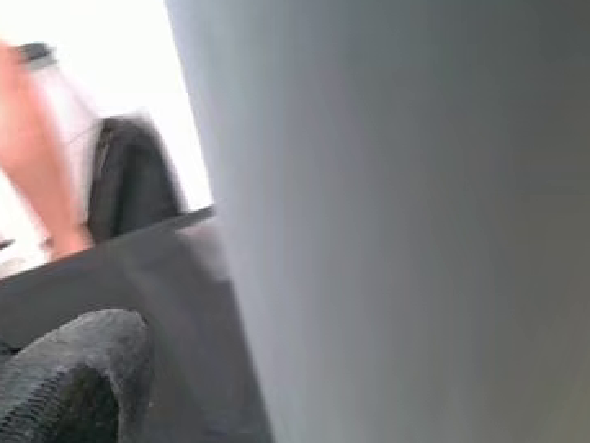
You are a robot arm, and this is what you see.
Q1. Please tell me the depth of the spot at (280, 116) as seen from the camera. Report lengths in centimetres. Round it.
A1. About 5 centimetres from the camera.

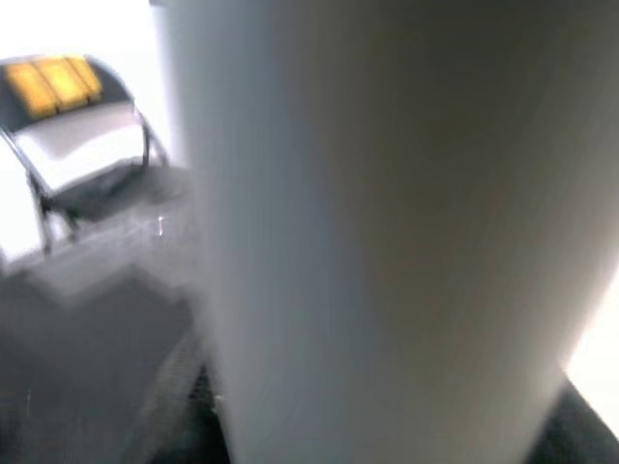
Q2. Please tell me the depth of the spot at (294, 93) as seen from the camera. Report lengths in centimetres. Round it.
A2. About 4 centimetres from the camera.

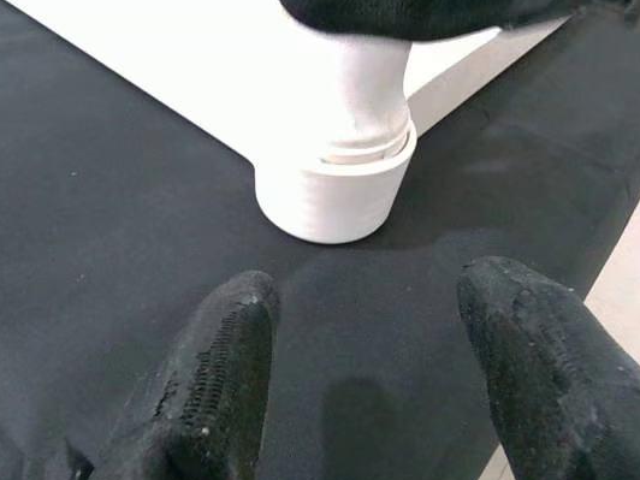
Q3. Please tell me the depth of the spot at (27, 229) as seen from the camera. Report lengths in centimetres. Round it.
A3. About 19 centimetres from the camera.

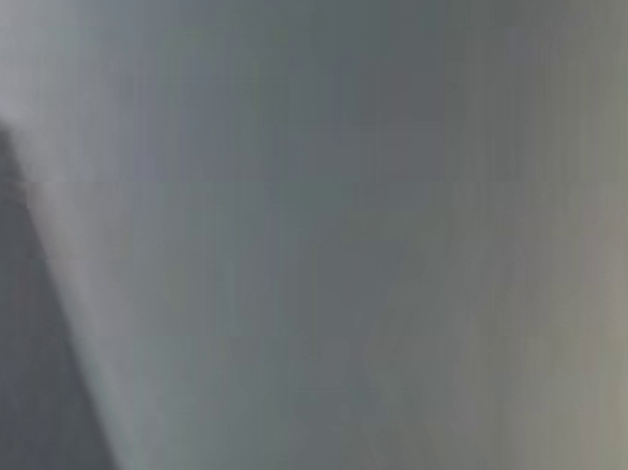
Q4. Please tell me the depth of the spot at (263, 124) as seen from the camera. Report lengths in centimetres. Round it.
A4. About 4 centimetres from the camera.

